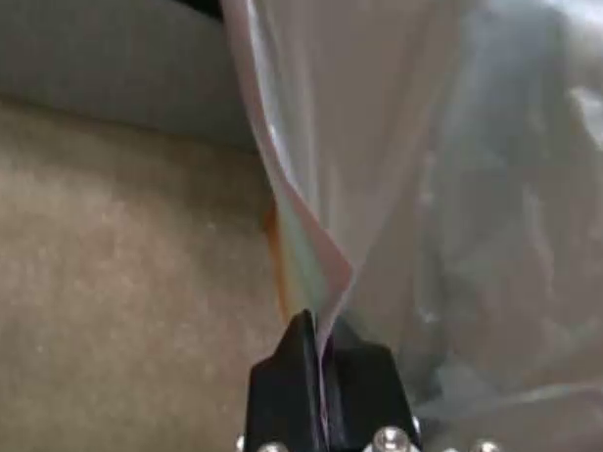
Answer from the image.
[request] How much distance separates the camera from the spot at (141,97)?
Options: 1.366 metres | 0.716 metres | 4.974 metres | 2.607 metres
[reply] 0.716 metres
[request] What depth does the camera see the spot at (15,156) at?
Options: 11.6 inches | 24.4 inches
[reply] 24.4 inches
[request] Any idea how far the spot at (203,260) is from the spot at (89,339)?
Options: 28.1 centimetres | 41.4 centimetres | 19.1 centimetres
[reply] 19.1 centimetres
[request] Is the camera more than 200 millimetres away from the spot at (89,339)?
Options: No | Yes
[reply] Yes
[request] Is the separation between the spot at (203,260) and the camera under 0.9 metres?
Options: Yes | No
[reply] Yes
